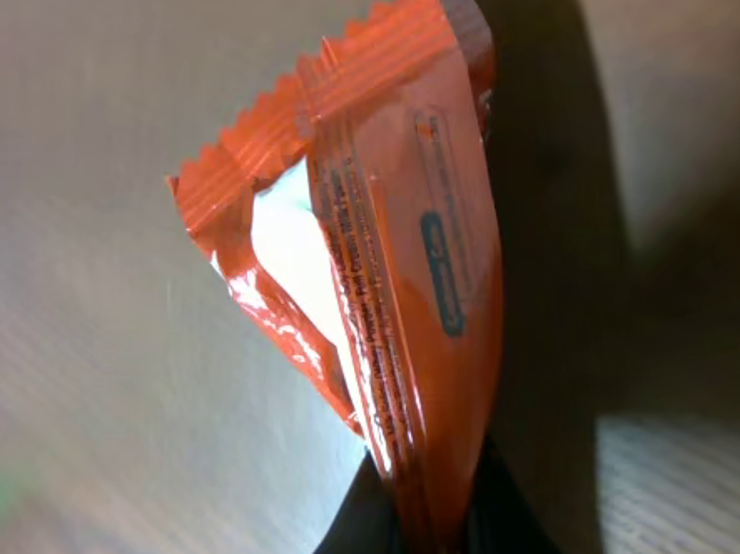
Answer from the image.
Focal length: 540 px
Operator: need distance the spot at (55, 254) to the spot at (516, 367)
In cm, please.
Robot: That's roughly 12.8 cm.
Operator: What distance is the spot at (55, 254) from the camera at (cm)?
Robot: Approximately 15.5 cm.
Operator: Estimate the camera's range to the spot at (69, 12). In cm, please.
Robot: 12.2 cm or so.
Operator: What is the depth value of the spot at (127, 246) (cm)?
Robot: That's 13.9 cm.
